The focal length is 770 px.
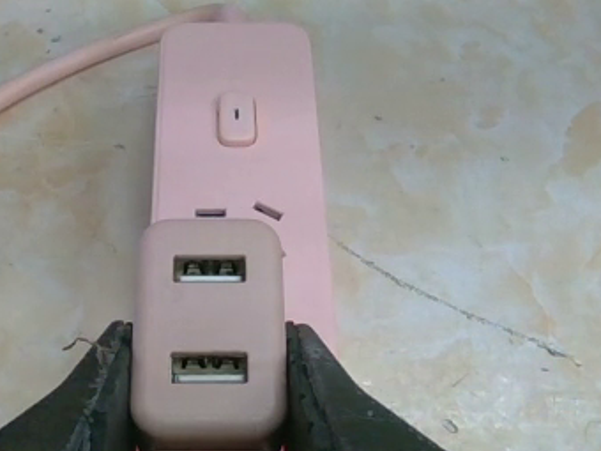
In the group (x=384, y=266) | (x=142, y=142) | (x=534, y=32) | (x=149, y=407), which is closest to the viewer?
(x=149, y=407)

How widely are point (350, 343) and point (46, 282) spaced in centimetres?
8.7

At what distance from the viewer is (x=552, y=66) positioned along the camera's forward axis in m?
0.26

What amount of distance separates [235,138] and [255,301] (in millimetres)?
77

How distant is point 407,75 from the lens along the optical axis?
25.6cm

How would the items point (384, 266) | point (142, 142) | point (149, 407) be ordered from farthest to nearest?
point (142, 142), point (384, 266), point (149, 407)

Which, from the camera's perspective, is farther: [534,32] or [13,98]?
[534,32]

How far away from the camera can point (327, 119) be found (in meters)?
0.24

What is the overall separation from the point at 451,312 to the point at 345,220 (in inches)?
1.58

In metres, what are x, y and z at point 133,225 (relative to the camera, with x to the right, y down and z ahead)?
(-0.050, 0.000, 0.223)

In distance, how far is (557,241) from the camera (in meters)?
0.23

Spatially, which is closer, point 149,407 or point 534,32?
point 149,407

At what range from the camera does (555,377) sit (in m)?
0.20

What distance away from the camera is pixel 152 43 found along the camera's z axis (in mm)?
262

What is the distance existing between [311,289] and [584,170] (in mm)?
108

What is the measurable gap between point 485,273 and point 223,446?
121 millimetres

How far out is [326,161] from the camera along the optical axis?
0.778 ft

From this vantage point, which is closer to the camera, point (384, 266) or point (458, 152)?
point (384, 266)

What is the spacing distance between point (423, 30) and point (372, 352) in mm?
119

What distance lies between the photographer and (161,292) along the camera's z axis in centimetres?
12.6

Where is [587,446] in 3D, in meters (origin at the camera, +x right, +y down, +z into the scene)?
(0.070, 0.054, 0.195)

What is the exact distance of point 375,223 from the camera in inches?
8.89

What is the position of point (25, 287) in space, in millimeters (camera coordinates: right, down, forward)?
(-79, 18, 211)
